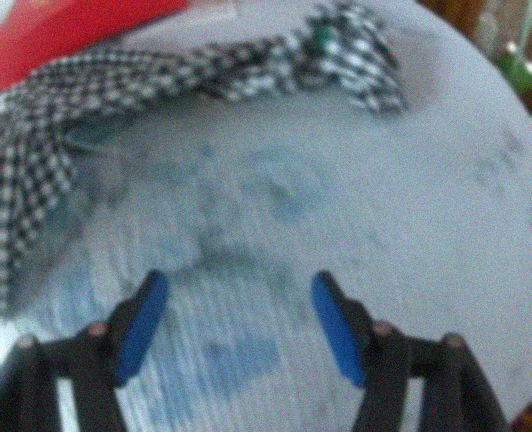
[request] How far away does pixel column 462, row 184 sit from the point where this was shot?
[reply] About 21.2 cm.
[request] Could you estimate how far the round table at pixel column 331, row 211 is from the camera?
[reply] 20.3 cm.
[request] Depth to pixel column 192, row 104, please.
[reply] Somewhere near 23.8 cm.
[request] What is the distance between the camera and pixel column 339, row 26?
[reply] Roughly 20.2 cm.
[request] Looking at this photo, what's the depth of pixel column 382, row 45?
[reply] About 20.9 cm from the camera.
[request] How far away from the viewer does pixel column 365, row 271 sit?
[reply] 18.7 cm.
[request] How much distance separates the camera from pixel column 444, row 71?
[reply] Its depth is about 27.0 cm.
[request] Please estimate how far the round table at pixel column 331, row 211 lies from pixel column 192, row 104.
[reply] Straight line: 16.5 cm.
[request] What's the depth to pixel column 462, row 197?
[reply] Its depth is about 20.7 cm.
